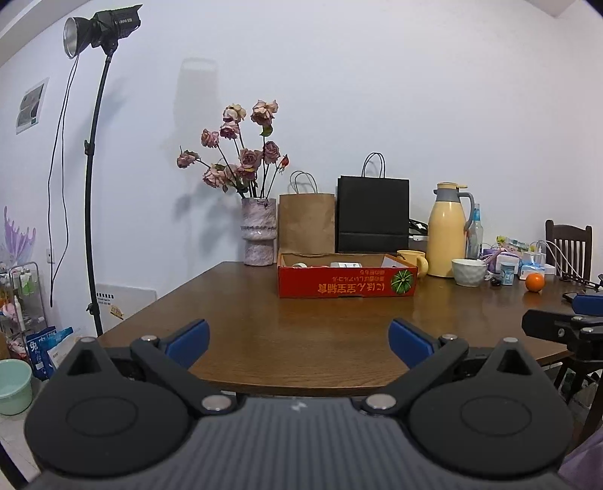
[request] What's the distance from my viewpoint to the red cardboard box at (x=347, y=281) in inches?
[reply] 24.4
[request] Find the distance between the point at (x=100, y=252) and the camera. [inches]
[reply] 44.9
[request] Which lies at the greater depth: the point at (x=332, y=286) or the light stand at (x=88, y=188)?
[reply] light stand at (x=88, y=188)
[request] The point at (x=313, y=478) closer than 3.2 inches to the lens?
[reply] yes
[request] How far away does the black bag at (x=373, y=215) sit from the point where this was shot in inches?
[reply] 37.5
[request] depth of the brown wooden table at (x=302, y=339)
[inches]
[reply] 16.3
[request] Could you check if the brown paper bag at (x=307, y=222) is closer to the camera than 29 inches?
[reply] no
